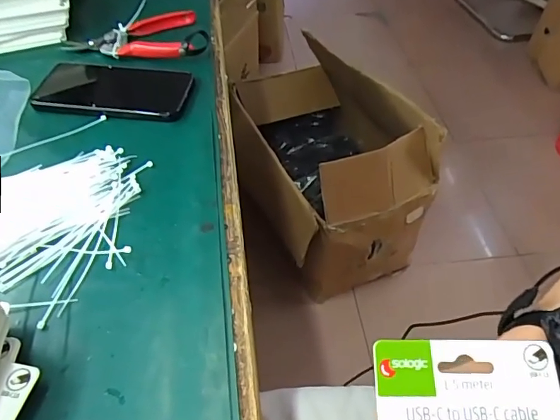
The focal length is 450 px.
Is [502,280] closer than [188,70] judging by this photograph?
No

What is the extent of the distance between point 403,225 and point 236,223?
737 millimetres

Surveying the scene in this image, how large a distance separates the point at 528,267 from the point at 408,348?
3.857ft

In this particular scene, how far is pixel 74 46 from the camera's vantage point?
1.743 ft

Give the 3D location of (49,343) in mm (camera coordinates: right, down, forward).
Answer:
(-155, 90, 303)

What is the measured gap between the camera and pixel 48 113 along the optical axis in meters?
0.454

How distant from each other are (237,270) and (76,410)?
0.136 meters

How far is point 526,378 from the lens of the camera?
0.787 feet

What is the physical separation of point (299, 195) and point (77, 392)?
76.6 cm

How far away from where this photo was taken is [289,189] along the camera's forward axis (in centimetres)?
103.2

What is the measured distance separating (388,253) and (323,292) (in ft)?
0.654

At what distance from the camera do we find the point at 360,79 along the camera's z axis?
112.6 cm

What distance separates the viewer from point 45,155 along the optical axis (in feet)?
1.426

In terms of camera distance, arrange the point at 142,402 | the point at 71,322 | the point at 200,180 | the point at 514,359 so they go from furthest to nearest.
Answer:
1. the point at 200,180
2. the point at 71,322
3. the point at 142,402
4. the point at 514,359

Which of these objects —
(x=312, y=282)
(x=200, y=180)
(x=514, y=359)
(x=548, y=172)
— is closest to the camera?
(x=514, y=359)

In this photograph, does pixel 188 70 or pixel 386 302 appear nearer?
pixel 188 70

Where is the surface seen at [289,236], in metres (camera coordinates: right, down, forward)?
(0.021, 0.062, 1.047)

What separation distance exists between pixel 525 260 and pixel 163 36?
1142 mm

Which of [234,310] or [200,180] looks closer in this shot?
[234,310]

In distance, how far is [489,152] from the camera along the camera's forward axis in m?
1.595

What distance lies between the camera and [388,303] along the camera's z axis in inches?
46.52

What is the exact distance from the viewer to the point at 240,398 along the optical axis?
0.278 m

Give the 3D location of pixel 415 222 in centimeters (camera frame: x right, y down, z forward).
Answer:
(32.3, 2.9, 106.9)
